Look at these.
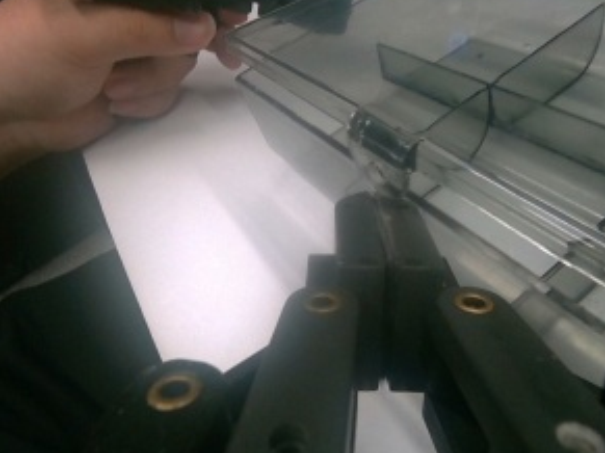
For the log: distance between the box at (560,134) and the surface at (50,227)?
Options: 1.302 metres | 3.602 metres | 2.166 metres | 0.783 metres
1.302 metres
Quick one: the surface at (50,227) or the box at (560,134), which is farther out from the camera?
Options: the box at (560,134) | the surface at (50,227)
the surface at (50,227)
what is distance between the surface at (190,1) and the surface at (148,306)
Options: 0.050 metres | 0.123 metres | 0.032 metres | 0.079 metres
0.123 metres
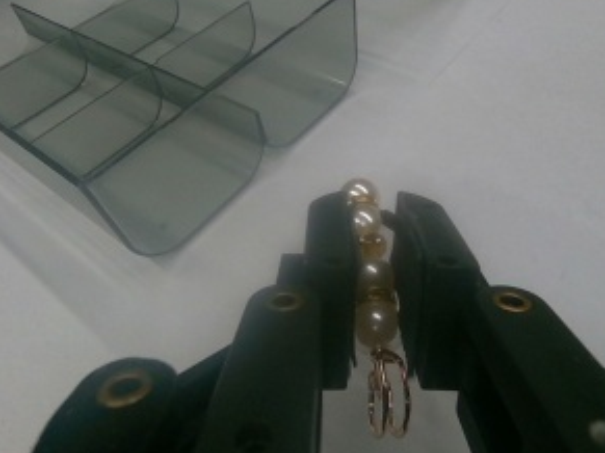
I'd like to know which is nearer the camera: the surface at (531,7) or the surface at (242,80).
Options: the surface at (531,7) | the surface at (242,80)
the surface at (242,80)
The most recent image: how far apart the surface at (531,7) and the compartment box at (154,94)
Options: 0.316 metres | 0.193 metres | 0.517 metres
0.193 metres
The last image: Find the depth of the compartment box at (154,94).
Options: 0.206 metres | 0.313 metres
0.206 metres
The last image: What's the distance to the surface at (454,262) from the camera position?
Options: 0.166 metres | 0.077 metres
0.077 metres
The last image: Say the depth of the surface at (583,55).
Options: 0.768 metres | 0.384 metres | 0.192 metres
0.192 metres
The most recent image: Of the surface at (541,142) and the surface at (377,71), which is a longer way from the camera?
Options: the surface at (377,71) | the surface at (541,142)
the surface at (377,71)
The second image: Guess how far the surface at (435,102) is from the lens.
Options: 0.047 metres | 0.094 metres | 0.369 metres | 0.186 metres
0.186 metres
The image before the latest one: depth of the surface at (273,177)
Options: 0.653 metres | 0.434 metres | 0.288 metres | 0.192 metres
0.192 metres
